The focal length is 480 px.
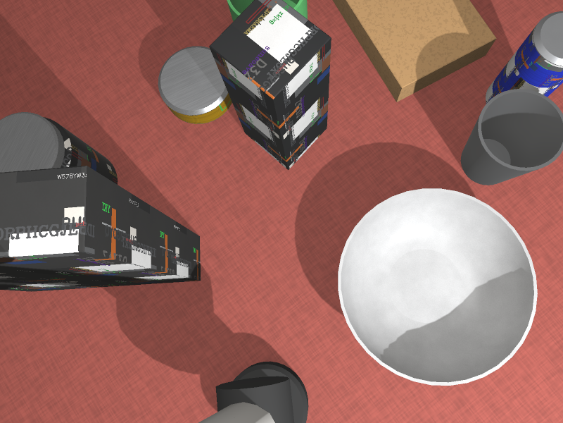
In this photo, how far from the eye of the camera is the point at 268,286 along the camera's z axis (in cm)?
53.0

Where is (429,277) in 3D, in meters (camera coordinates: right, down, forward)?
(0.158, 0.070, 0.515)

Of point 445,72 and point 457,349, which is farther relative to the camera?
point 445,72

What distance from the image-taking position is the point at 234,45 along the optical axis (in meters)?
0.38

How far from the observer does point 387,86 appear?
0.56 meters

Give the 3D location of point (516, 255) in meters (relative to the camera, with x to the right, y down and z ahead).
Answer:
(0.232, 0.043, 0.477)

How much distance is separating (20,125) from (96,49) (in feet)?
0.67

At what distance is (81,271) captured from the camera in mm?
371

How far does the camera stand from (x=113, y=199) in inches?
12.36

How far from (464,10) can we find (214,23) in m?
0.29

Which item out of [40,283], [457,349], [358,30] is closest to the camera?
[40,283]

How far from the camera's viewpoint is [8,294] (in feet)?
1.80

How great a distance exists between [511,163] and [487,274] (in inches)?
5.03

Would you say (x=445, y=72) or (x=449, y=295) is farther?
(x=445, y=72)

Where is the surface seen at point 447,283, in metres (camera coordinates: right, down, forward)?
(0.176, 0.076, 0.512)

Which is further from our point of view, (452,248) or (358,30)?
(358,30)

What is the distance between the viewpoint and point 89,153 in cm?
49.9

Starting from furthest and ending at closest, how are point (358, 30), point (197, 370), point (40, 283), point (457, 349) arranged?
point (358, 30) → point (197, 370) → point (457, 349) → point (40, 283)

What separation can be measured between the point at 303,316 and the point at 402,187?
7.11 inches

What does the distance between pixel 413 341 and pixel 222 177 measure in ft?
0.90

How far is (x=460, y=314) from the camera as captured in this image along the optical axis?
1.655 feet

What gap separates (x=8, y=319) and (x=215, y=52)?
0.39 m

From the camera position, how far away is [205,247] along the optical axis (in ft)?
1.78
